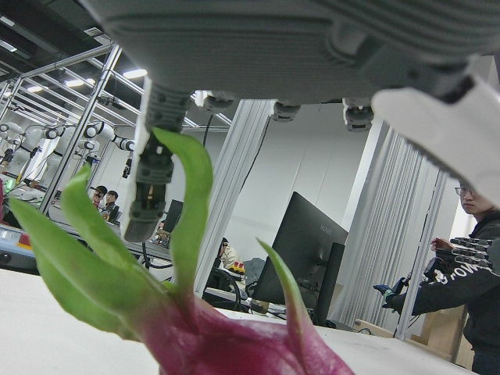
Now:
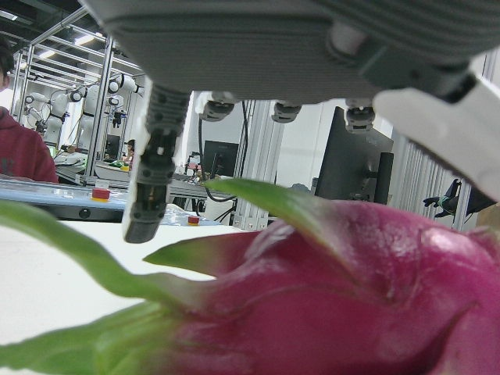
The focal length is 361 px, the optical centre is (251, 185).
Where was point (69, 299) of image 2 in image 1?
out of view
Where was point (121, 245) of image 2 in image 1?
[23, 301]
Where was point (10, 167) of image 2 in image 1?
out of view
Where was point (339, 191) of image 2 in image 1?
hidden
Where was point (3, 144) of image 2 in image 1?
out of view
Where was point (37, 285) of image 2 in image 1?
out of view
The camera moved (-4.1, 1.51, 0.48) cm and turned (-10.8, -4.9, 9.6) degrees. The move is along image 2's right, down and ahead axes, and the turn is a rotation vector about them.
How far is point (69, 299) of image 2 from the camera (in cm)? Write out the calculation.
Same point in image 1: out of view, so can't triangulate
Estimated depth ≈ 25.3 cm
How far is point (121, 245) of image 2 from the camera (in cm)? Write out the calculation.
Same point in image 1: (23, 301)
Lens distortion: small
Without the rotation = (23, 301) rotated by (10.8, 4.9, -9.6) degrees = (88, 256)
Disparity in x = 88 − 121 = -33 px
Pixels from centre = 88 − 251 = -163 px
Depth = (focal length × move right − pixels from centre × move ahead) ÷ disparity = (361 × (-4.1) − (-163) × 0.48) ÷ (-33) = (-1480.1 − (-78.24)) ÷ (-33) = -1401.86 ÷ (-33) = 42.5 cm
